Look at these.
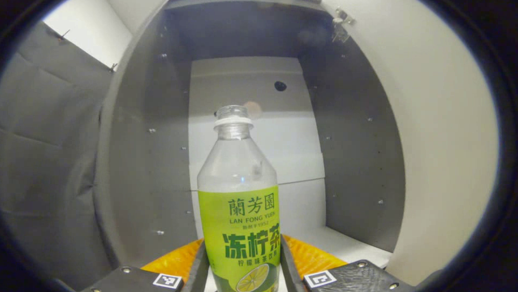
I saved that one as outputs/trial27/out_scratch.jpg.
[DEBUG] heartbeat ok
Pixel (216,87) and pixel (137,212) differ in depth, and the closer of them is pixel (137,212).
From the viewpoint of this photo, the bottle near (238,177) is 90 mm away.
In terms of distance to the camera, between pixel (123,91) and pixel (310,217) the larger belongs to pixel (310,217).
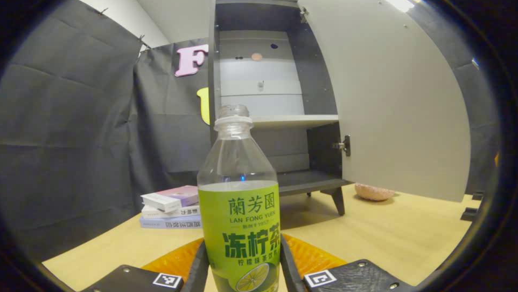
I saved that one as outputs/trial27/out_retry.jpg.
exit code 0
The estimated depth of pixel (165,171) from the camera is 460 mm.
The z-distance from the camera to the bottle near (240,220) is 81 mm.
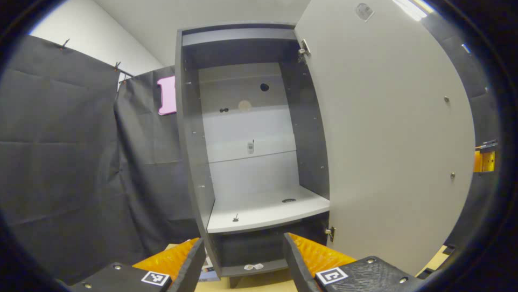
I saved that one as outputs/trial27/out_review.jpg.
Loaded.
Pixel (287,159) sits 366 mm from the camera.
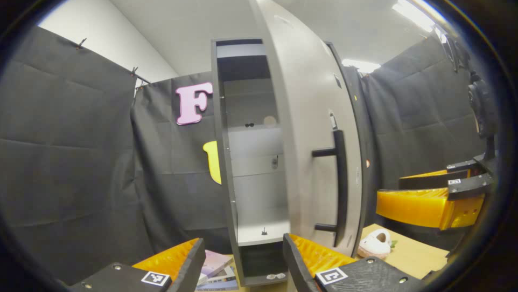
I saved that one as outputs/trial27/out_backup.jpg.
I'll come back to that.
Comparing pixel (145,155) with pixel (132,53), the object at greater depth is pixel (132,53).
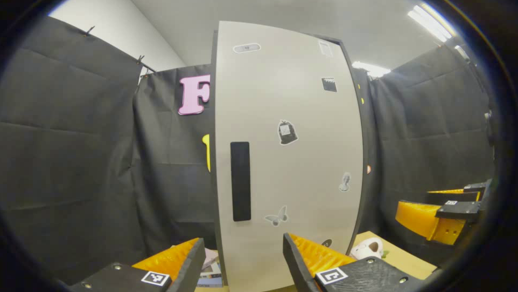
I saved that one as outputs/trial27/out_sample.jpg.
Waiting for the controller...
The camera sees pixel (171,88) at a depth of 553 mm.
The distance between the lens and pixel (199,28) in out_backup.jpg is 966 mm.
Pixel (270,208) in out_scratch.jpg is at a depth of 93 mm.
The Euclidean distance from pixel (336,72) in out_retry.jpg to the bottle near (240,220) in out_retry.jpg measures 270 mm.
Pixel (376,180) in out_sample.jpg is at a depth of 599 mm.
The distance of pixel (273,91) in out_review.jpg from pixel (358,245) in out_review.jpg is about 367 mm.
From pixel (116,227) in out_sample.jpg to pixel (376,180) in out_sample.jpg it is 971 mm.
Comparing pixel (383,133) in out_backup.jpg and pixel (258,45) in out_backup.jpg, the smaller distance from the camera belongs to pixel (258,45) in out_backup.jpg.
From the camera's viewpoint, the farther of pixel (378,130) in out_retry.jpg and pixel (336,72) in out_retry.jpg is pixel (336,72) in out_retry.jpg.
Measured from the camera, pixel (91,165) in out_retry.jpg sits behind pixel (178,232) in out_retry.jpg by 69 mm.
